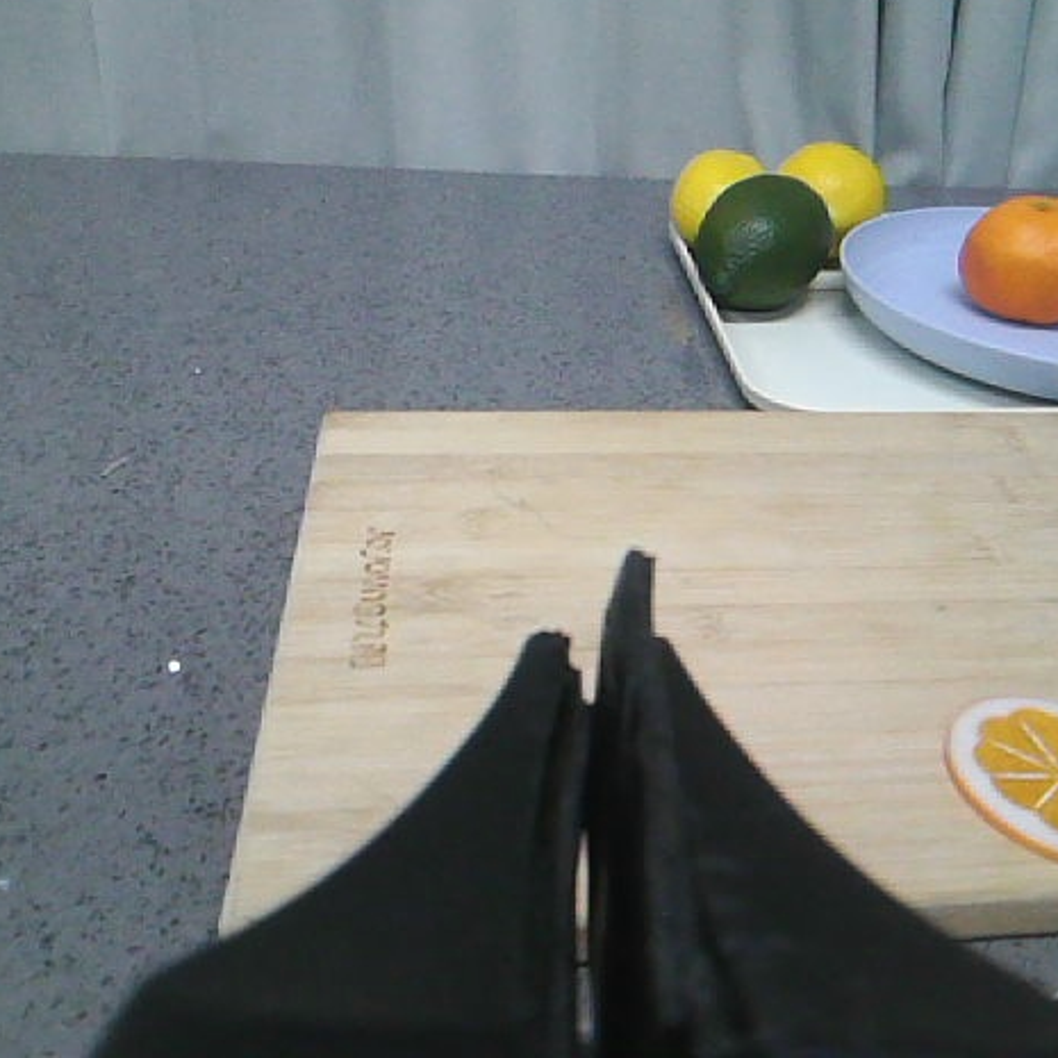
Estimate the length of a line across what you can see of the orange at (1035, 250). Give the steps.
True size ≈ 6.5 cm
Endpoints: (1035, 196), (1035, 324)
Size in the image = 324 - 196 = 128 px
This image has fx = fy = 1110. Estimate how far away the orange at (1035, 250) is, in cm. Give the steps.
Depth = focal length · true size / size in the image = 1110 · 6.5 / 128 = 56.4 cm
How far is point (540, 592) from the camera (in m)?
0.351
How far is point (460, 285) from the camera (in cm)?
60.8
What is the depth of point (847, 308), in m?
0.609
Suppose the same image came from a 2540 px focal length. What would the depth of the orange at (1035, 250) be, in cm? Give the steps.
Depth = focal length · true size / size in the image = 2540 · 6.5 / 128 = 129.0 cm
